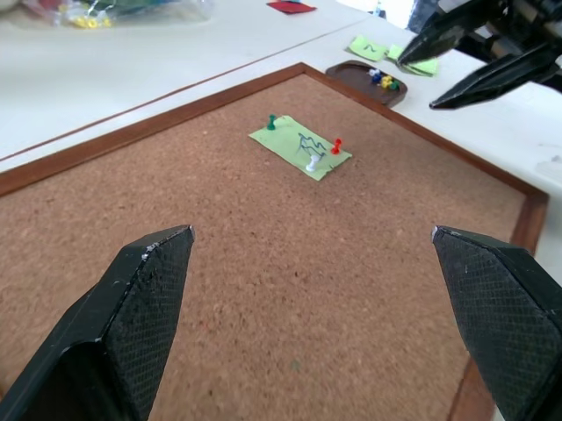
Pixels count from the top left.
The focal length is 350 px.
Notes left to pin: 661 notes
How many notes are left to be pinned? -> There are 661 notes left to be pinned.
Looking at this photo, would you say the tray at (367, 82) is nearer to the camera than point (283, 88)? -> No.
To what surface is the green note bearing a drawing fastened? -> The green note is pinned to the brown cork board.
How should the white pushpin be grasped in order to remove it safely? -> By its plastic head, pulling straight out.
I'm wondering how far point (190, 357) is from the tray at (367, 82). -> 0.375 m.
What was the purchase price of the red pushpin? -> The price of the red pushpin cannot be determined from the photo.
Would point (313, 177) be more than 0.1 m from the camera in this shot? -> Yes.
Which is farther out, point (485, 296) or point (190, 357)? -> Point (190, 357).
